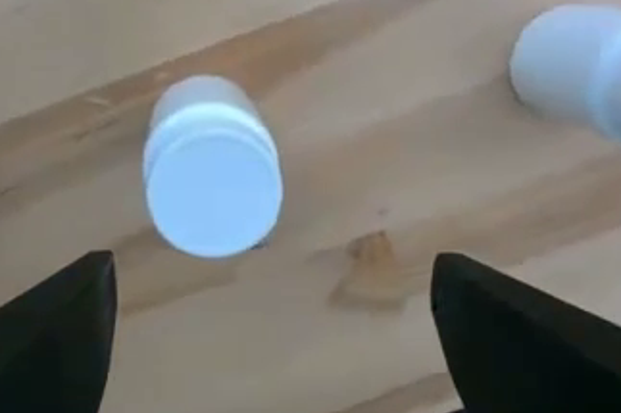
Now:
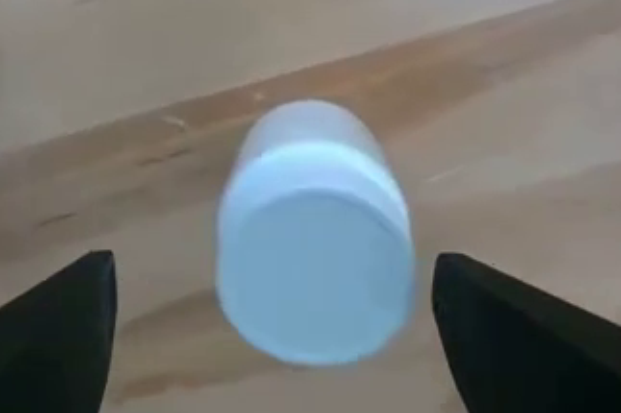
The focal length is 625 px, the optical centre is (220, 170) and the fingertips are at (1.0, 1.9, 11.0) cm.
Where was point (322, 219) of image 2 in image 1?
[219, 156]
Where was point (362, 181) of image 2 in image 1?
[243, 128]
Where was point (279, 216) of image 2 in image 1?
[189, 156]
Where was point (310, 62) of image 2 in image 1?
[198, 46]
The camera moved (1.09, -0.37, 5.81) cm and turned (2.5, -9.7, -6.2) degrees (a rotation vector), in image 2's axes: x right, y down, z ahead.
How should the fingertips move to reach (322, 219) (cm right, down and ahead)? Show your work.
Match in image 1: (219, 156)
Lens distortion: small
Corrected for the turn = (219, 156) rotated by (-2.5, 9.7, 6.2) degrees = (326, 189)
Disparity in y = 189 - 219 = -30 px
Pixels from centre = 189 - 170 = 19 px
Depth = (focal length * move down - pixels from centre * move ahead) / disparity = (625 * (-0.37) - 19 * 5.81) / (-30) = (-231.25 - 110.39) / (-30) = -341.64 / (-30) = 11.4 cm
Right of the camera = (x - centre x) * depth / focal length = (322 - 220) * 11.4 / 625 = 1.9 cm
Down from the camera = (y - centre y) * depth / focal length = (219 - 170) * 11.4 / 625 = 0.9 cm
Offset = (right, down, depth) - fingertips = (1.9, 0.9, 11.4) - (1.0, 1.9, 11.0) = (0.9, -1.0, 0.4) cm
Between the fingers? maybe
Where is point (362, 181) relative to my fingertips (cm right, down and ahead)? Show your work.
Match in image 1: (243, 128)
Lens distortion: small
Corrected for the turn = (243, 128) rotated by (-2.5, 9.7, 6.2) degrees = (353, 163)
Disparity in y = 163 - 181 = -18 px
Pixels from centre = 163 - 170 = -7 px
Depth = (focal length * move down - pixels from centre * move ahead) / disparity = (625 * (-0.37) - (-7) * 5.81) / (-18) = (-231.25 - (-40.67)) / (-18) = -190.58 / (-18) = 10.6 cm
Right of the camera = (x - centre x) * depth / focal length = (362 - 220) * 10.6 / 625 = 2.4 cm
Down from the camera = (y - centre y) * depth / focal length = (181 - 170) * 10.6 / 625 = 0.2 cm
Offset = (right, down, depth) - fingertips = (2.4, 0.2, 10.6) - (1.0, 1.9, 11.0) = (1.4, -1.7, -0.4) cm
Between the fingers? maybe
